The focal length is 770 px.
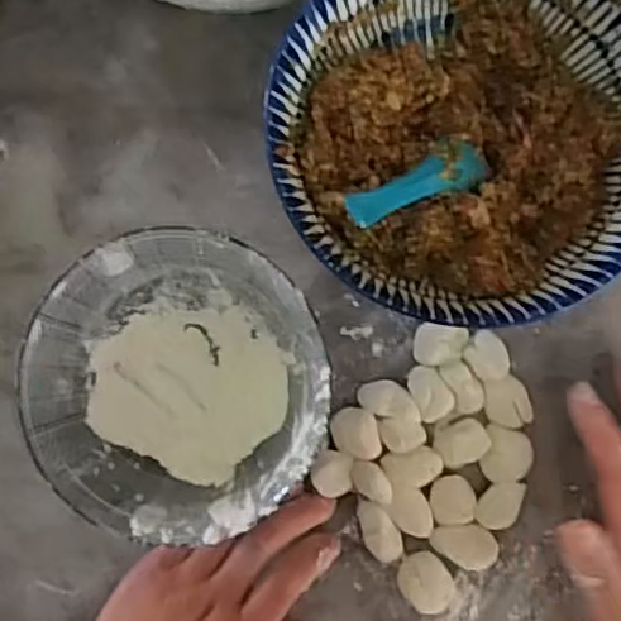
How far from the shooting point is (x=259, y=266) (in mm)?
398

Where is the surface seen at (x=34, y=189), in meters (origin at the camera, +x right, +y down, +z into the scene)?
(-0.178, -0.078, 0.483)

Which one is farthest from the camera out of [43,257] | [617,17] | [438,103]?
[43,257]

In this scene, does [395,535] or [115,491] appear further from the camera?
[395,535]

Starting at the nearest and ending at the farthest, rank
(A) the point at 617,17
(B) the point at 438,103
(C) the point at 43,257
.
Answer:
(A) the point at 617,17
(B) the point at 438,103
(C) the point at 43,257

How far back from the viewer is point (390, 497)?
44.4cm

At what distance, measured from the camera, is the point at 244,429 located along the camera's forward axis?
457 mm

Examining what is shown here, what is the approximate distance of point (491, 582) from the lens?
18.27 inches

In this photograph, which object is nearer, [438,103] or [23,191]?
[438,103]

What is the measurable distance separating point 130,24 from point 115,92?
1.81 inches

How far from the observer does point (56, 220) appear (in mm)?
484

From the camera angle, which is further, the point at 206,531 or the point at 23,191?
the point at 23,191

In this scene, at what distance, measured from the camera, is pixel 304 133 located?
42.2cm

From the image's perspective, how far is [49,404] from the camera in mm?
416

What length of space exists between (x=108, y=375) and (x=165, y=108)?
6.67 inches

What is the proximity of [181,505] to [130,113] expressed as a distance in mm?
237

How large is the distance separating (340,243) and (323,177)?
37 mm

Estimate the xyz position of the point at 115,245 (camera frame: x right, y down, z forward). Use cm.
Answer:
(-10.4, -3.5, 40.3)

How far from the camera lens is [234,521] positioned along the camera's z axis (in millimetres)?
392

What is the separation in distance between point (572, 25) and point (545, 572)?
31.0 cm

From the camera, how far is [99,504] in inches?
15.65

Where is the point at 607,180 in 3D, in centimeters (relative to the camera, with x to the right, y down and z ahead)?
(16.3, -7.2, 42.3)

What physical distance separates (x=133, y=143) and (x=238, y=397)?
174 millimetres
